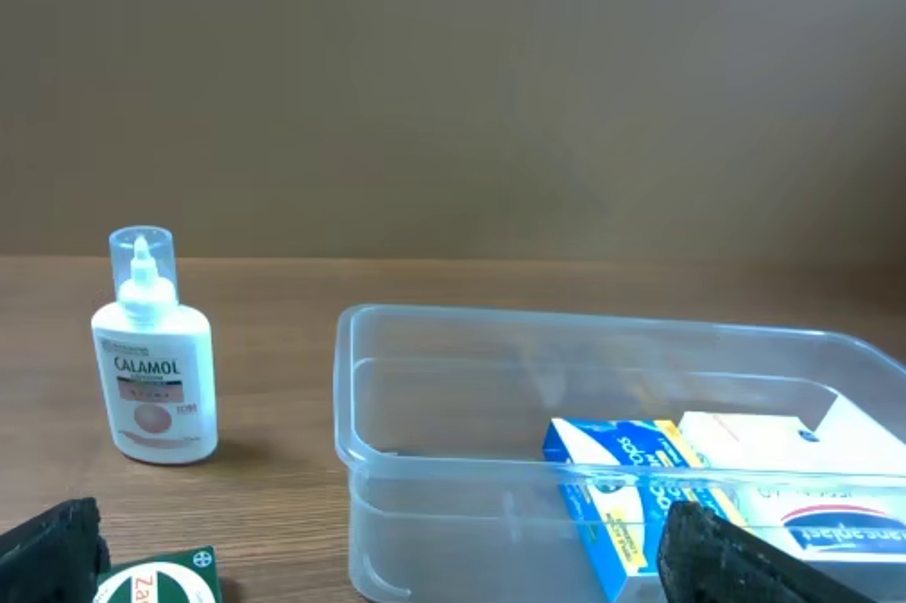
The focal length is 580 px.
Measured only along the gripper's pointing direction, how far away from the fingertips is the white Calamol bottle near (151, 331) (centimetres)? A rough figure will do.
about 19 cm

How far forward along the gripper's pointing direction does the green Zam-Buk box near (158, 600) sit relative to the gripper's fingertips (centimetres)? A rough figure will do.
about 9 cm

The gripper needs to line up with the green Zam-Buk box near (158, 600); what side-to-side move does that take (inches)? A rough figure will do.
4 in left

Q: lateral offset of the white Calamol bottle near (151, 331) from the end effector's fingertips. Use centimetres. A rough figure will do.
12 cm left

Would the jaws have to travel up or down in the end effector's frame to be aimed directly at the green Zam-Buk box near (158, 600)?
down

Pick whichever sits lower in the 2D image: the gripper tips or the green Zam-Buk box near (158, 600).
the green Zam-Buk box near (158, 600)

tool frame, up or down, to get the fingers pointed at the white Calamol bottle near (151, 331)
down

